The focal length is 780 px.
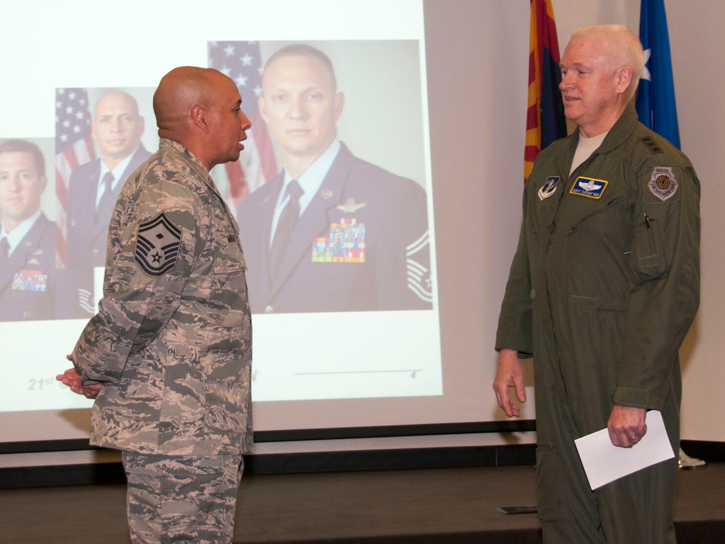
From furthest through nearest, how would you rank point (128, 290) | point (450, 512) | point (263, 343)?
point (263, 343) → point (450, 512) → point (128, 290)

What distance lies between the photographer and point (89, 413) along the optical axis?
3.56 metres

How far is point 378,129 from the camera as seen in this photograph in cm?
382

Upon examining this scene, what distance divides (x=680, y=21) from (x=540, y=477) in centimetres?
316

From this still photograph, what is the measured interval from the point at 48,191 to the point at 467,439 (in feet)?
7.66

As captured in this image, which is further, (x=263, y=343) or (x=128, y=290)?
(x=263, y=343)

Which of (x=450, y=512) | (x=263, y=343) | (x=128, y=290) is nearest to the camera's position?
(x=128, y=290)

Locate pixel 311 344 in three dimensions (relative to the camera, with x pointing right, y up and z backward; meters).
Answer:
(-0.24, -0.34, -3.68)

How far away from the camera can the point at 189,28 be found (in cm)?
370

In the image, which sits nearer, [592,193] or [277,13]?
[592,193]

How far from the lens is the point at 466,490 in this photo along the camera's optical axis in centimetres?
328

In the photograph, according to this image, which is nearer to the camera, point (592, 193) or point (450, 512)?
point (592, 193)

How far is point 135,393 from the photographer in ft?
5.21

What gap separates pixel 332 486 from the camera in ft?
11.3

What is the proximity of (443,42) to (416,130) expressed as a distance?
0.48 m

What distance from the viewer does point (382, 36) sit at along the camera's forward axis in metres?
3.83

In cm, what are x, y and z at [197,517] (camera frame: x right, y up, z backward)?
(-33, -49, -158)

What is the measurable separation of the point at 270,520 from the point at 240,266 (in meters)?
1.40

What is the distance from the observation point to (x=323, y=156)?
12.3ft

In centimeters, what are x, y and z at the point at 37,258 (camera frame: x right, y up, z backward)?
(-150, 6, -354)

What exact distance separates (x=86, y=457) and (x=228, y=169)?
59.6 inches

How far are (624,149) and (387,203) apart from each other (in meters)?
2.08

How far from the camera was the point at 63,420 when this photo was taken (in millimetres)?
3562
